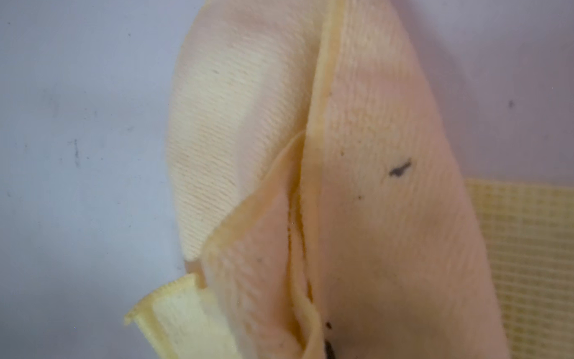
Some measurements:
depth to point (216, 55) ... 11.3 centimetres
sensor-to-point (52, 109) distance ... 21.0 centimetres
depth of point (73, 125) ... 19.8 centimetres
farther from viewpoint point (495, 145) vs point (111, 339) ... Point (111, 339)
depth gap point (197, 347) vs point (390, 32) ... 4.9 centimetres
